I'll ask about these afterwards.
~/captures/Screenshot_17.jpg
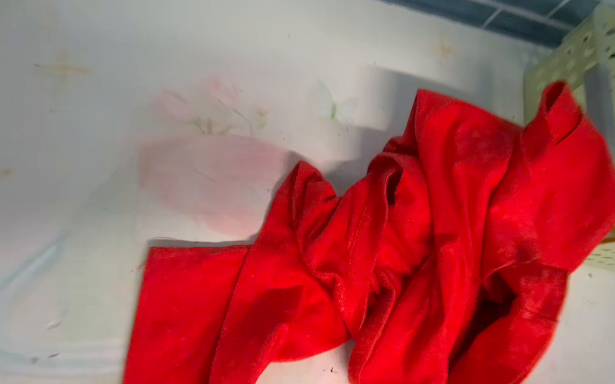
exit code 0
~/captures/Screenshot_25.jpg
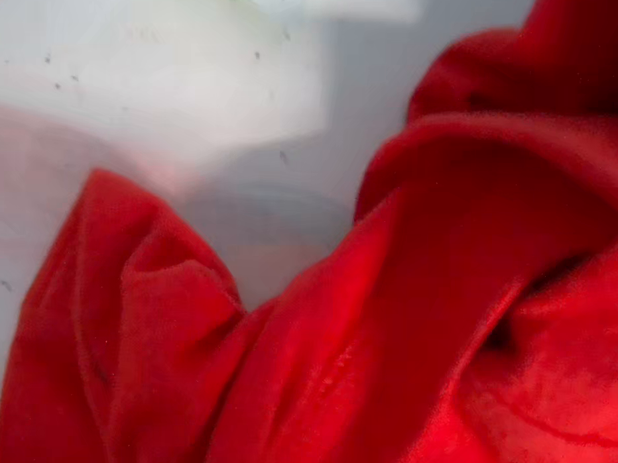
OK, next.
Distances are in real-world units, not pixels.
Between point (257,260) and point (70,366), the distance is 4.7 cm.
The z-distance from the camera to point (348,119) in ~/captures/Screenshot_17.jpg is 28.4 cm.
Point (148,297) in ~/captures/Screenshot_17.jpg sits 20.7 cm from the camera.
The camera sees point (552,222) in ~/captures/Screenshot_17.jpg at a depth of 21.9 cm.
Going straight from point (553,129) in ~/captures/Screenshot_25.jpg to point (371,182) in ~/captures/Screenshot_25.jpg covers 3.2 cm.
